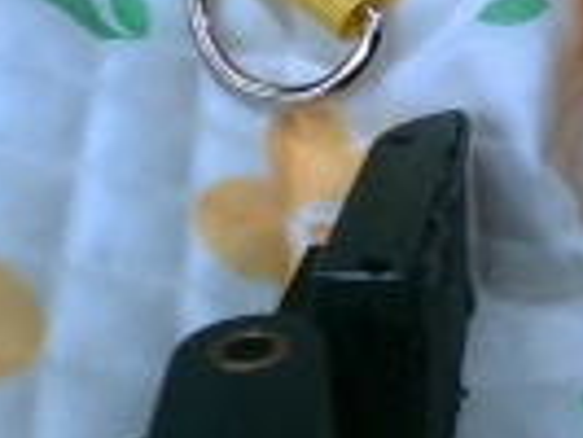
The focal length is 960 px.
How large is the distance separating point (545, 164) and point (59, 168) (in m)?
0.05

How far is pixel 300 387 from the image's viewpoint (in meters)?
0.06

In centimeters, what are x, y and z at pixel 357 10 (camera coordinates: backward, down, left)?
(-10.6, -2.3, -0.7)

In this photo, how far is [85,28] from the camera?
114 millimetres

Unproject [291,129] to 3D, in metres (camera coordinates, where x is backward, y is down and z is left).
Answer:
(-0.109, -0.010, 0.000)

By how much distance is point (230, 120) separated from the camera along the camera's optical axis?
111 mm

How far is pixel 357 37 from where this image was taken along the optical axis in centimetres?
10.7

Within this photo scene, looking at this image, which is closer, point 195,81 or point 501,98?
point 501,98

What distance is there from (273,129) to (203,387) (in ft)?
0.16

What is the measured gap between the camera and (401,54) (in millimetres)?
106

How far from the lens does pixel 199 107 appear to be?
0.11 metres

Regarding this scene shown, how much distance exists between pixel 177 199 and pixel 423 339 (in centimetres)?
4.3

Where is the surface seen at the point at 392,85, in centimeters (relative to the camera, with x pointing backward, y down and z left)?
(-10.4, -1.4, -1.1)

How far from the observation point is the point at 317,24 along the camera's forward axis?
10.8 centimetres

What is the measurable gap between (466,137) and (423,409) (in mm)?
27

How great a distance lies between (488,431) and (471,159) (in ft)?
0.08

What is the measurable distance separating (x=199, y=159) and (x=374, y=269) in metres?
0.04

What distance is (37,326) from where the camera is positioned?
97 millimetres

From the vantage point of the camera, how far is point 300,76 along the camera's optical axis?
0.364ft
